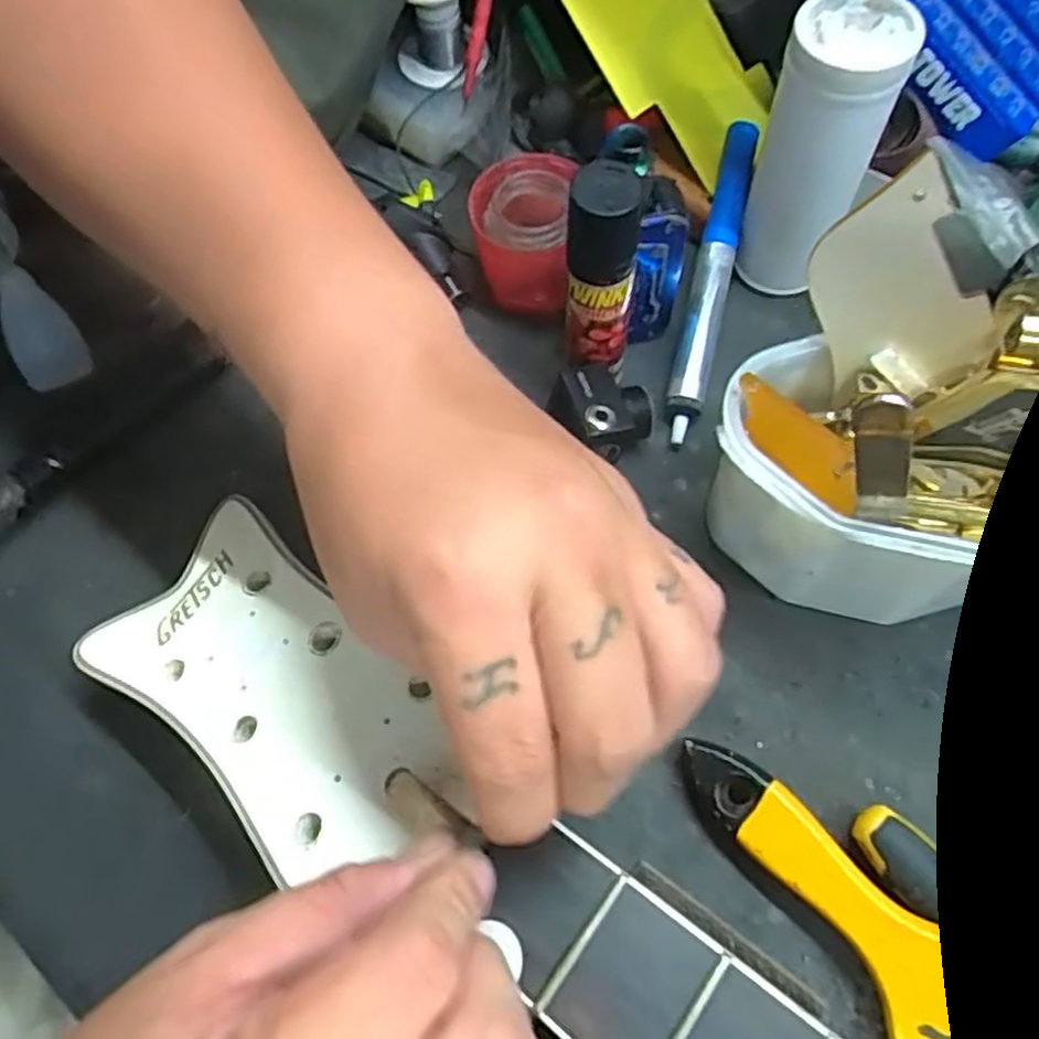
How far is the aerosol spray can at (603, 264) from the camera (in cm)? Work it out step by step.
Endpoints: (611, 159), (588, 363)
Real size ≈ 8.9 cm
Size in pixels = sqrt((611 - 588)^2 + (363 - 159)^2) = 205 px
Focal length ≈ 790 px
Depth = focal length * real size / size in pixels = 790 * 8.9 / 205 = 34.3 cm
